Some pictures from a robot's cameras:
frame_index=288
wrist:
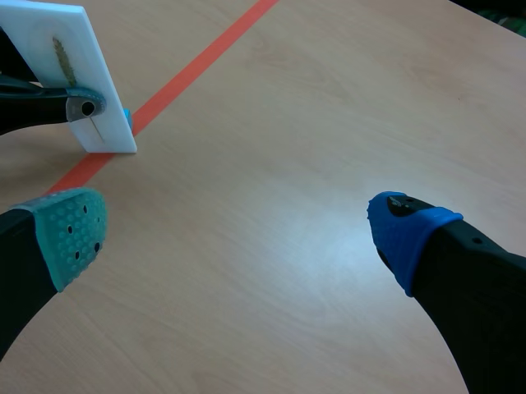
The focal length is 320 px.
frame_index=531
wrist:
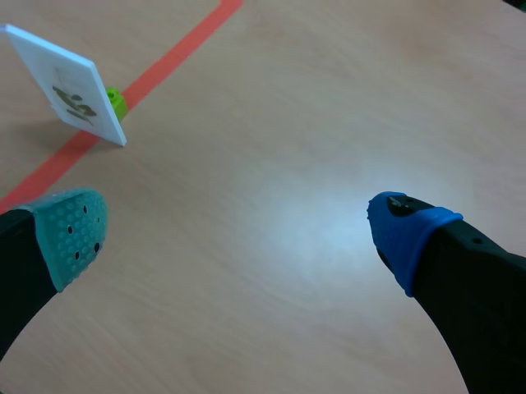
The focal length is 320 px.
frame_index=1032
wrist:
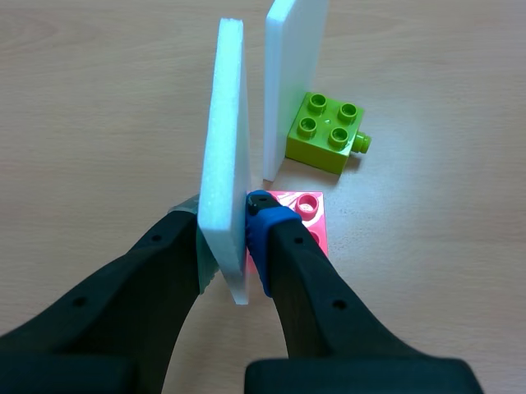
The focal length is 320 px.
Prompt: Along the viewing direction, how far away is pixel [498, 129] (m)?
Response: Close to 0.189 m.

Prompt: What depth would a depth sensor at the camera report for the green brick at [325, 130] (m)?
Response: 0.162 m or so.

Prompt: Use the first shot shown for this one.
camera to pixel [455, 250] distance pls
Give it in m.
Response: It's roughly 0.076 m from the lens.

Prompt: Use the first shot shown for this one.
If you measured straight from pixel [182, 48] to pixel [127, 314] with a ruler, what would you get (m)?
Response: Somewhere around 0.298 m.

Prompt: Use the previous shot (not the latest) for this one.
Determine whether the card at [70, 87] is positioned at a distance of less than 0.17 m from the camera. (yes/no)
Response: No

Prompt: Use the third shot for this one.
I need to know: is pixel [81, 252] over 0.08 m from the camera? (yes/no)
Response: Yes

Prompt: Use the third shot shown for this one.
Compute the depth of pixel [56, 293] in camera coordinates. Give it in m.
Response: Depth: 0.155 m.

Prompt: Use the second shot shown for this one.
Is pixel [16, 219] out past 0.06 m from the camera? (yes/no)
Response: Yes

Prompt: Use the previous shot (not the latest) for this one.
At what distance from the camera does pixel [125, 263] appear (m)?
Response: Close to 0.263 m.

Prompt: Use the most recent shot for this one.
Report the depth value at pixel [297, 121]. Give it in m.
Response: Somewhere near 0.164 m.

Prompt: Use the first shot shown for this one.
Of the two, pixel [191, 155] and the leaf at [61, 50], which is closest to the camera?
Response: The nearer one is the leaf at [61, 50].

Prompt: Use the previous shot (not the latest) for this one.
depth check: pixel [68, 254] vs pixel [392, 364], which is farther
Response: Pixel [392, 364], I'd say.

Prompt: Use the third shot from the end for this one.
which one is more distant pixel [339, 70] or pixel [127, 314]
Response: Pixel [339, 70], it's more distant.

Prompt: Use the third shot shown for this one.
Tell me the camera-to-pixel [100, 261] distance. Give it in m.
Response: It's about 0.162 m away.

